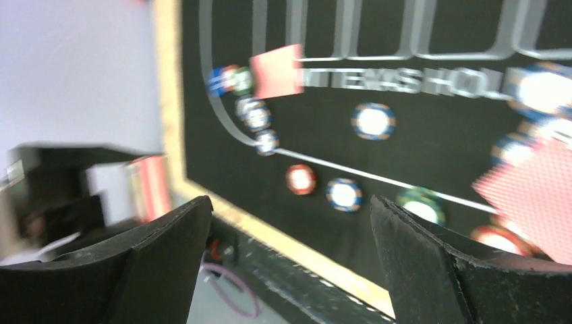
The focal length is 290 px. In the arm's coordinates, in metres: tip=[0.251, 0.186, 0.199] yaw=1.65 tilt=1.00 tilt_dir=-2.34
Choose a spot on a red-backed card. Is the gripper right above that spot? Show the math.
Red-backed card: at (527, 188)
Spot straight below the gripper: (431, 174)
Gap right in the picture: about 0.075 m
Gap up in the picture: about -0.001 m
Picture right, in the arm's axes = (cos(yaw), sin(yaw)) = (cos(1.65), sin(1.65)) = (-0.079, 0.997)
Picture up, in the arm's axes = (-sin(yaw), cos(yaw)) = (-0.997, -0.079)
Move = gap right * picture right + gap up * picture up = 0.075 * (-0.079, 0.997) + (-0.001) * (-0.997, -0.079) = (-0.005, 0.075) m
New position = tip + move = (0.251, 0.186) + (-0.005, 0.075) = (0.246, 0.261) m
Length of the move = sqrt((-0.005)^2 + 0.075^2) = 0.075 m
Lined up (within 0.02 m)? 0.075 >= 0.02, so no
